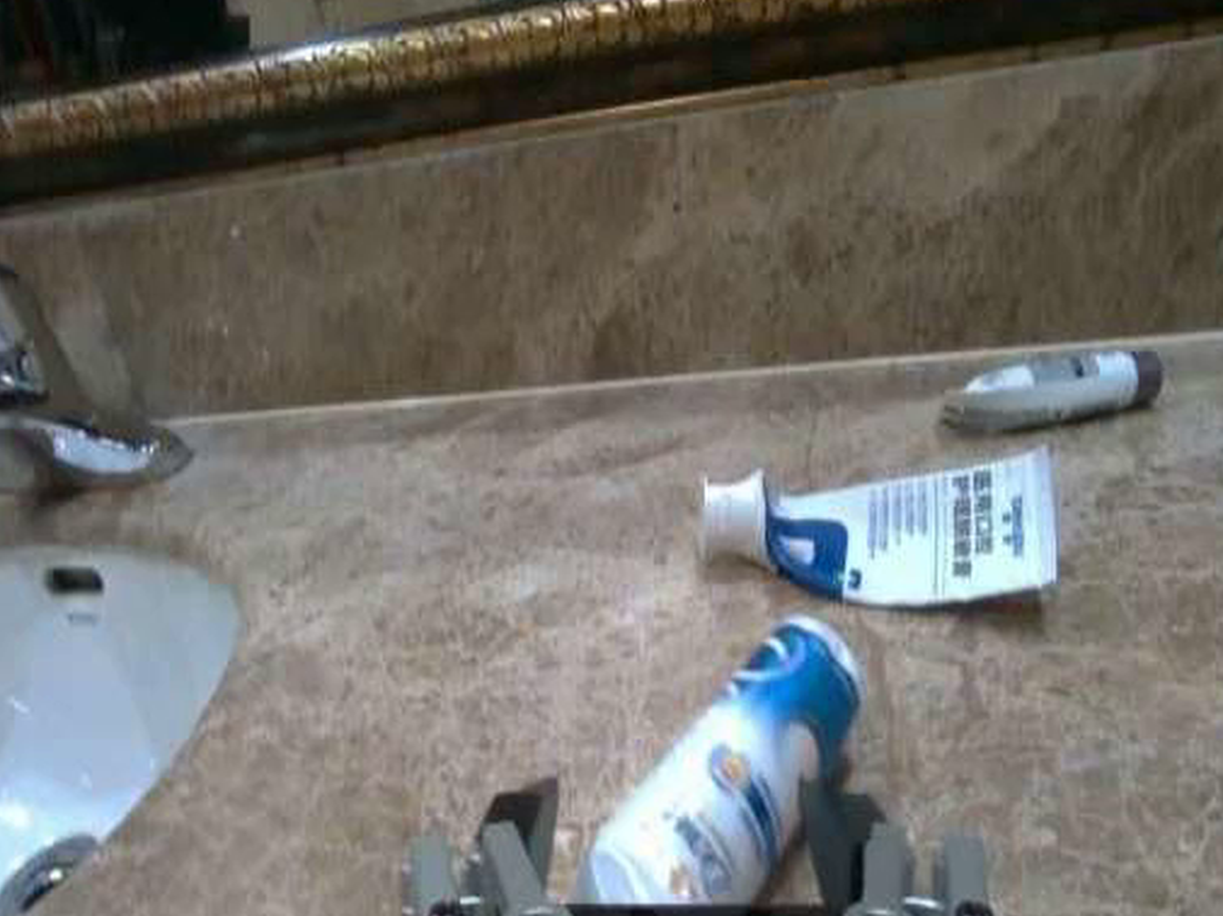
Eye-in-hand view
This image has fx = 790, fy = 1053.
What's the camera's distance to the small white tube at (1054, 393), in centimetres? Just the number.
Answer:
39.9
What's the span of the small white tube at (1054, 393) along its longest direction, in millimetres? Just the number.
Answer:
108
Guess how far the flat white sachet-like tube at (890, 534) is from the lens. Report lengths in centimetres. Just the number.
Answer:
34.1
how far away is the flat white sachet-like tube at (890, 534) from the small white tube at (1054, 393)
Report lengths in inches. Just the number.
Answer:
5.1
